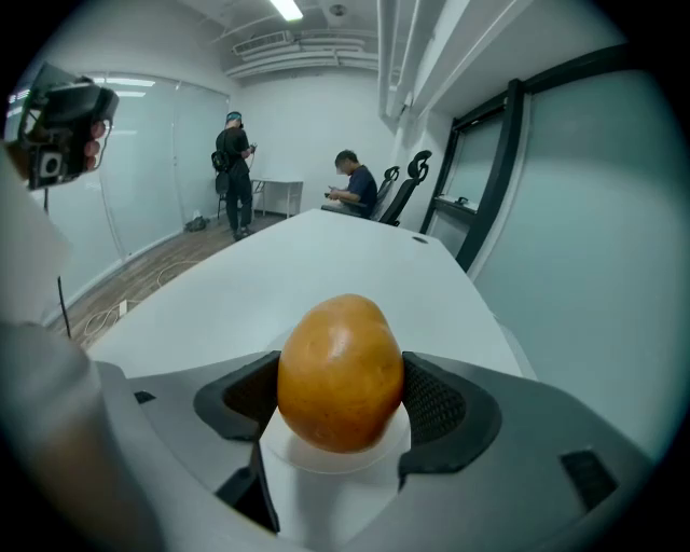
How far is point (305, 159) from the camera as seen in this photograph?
246.2 centimetres

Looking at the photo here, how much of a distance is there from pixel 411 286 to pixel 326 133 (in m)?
3.009

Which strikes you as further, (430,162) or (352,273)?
(430,162)

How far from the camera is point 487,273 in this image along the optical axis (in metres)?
0.765

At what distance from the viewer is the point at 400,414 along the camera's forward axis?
5.35 inches

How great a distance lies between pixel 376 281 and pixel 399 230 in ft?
1.478

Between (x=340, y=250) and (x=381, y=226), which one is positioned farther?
(x=381, y=226)

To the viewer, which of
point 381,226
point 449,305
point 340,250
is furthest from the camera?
point 381,226

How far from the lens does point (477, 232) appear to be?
2.656 feet

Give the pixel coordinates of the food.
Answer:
(341,372)

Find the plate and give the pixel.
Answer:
[334, 463]

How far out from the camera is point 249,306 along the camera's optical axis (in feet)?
0.718

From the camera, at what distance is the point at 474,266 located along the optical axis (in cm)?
87.5

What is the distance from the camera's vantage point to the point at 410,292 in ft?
1.061

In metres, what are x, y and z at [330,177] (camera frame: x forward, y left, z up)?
(2.579, 0.241, 1.658)

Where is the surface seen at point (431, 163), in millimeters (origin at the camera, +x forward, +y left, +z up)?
(1369, -899, 1128)

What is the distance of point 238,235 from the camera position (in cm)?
196.3

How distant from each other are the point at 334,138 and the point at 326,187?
0.839 m

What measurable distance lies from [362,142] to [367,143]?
2.82 inches
